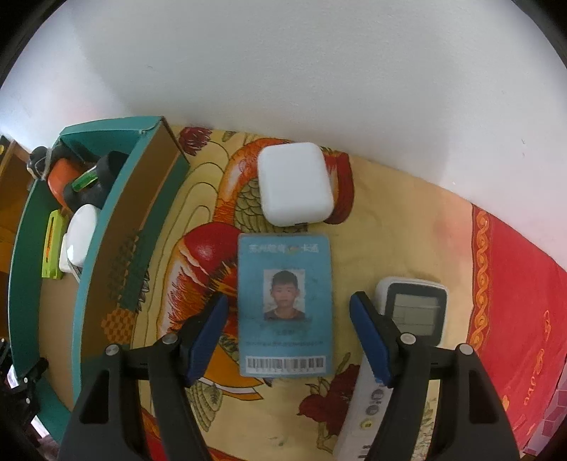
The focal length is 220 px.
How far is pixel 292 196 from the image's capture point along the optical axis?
0.123 metres

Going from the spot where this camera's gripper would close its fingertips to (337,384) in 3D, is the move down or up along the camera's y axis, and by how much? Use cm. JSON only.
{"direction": "down", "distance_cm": 5.0}

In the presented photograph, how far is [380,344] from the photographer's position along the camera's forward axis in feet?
0.224

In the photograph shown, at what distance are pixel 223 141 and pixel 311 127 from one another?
0.070m

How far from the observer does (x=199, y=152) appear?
0.500 ft

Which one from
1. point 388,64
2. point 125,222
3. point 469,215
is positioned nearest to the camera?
point 388,64

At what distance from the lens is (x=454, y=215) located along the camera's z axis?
0.132m

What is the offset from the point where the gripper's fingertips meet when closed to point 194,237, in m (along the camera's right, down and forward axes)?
(-0.061, -0.038, 0.004)

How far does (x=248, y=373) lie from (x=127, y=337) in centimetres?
8.9

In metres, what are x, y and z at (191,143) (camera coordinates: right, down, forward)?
(-0.078, -0.078, 0.155)

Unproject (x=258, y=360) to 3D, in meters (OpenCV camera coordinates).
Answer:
(-0.016, 0.066, 0.105)

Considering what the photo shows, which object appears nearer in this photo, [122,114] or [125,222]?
[125,222]

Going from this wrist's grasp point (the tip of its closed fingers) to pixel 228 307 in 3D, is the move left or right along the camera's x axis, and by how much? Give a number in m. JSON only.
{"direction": "left", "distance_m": 0.032}

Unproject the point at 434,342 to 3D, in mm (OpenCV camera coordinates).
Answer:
(89, 63, 99)

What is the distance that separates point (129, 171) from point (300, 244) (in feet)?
0.349

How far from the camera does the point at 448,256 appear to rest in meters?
0.125

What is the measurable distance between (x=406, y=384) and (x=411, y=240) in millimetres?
103

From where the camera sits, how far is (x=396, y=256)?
0.125 m

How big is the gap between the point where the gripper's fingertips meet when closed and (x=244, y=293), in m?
0.029

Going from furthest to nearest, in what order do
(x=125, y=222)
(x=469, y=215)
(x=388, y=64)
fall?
1. (x=469, y=215)
2. (x=125, y=222)
3. (x=388, y=64)

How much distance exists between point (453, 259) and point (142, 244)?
8.46 inches

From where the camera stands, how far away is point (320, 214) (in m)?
0.125

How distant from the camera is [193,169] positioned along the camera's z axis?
149 millimetres

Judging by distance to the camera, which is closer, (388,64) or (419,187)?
(388,64)

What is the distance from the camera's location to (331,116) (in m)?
0.124

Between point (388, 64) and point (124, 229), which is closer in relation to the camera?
point (388, 64)

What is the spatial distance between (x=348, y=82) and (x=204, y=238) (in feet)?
0.420
